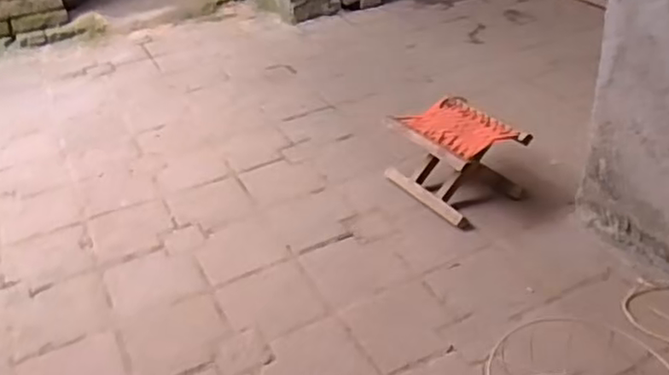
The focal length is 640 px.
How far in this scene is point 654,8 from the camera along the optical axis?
1139 mm

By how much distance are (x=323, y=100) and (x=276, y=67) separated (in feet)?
1.150

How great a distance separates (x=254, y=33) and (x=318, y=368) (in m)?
1.900

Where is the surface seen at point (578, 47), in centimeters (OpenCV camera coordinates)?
(92.1, -53.0, 240.7)

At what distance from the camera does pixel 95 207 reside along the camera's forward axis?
5.528 ft

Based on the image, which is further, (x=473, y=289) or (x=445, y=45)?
(x=445, y=45)

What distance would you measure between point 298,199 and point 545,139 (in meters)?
0.761

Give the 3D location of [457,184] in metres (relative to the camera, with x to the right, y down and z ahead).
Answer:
(0.303, -0.007, 1.563)

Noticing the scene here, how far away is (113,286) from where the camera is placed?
4.732 ft

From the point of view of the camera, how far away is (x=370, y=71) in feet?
7.747

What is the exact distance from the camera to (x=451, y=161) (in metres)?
1.464

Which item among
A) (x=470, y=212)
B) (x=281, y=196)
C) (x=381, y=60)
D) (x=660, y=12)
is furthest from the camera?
(x=381, y=60)

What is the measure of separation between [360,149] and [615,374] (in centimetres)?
93.3

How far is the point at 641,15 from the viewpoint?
3.840 feet

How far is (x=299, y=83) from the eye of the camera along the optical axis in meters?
2.294

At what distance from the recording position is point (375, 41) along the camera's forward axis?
8.450 feet

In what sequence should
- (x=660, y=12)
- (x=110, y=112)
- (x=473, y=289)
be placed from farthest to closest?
(x=110, y=112) → (x=473, y=289) → (x=660, y=12)

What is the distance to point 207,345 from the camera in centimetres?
125.8

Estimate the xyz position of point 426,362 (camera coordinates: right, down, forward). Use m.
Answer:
(0.170, 0.326, 1.183)

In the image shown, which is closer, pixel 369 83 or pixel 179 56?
pixel 369 83

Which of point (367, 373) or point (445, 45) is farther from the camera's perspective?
point (445, 45)

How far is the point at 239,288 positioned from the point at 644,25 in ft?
3.152

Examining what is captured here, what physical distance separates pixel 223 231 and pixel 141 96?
959 millimetres
